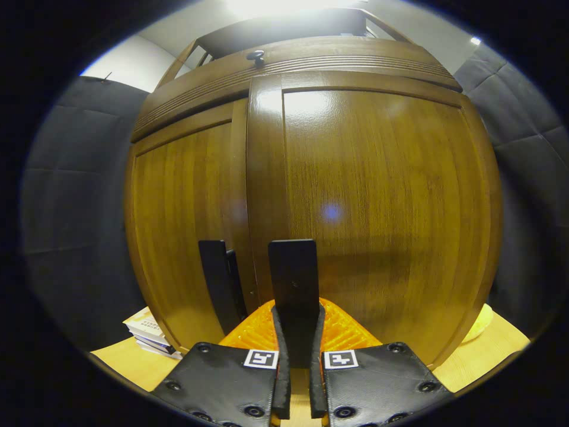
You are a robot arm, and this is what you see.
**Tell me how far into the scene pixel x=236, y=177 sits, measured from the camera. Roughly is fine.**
19 centimeters

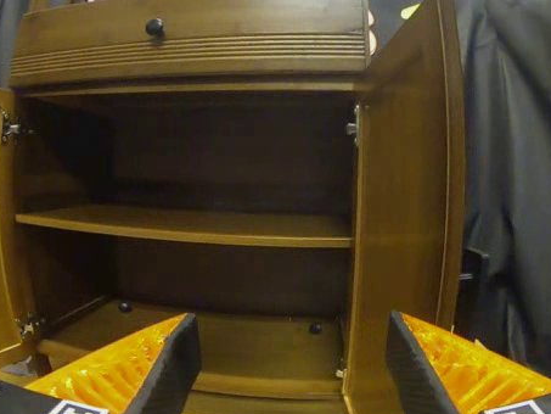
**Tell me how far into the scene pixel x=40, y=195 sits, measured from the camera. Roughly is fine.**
60 centimeters

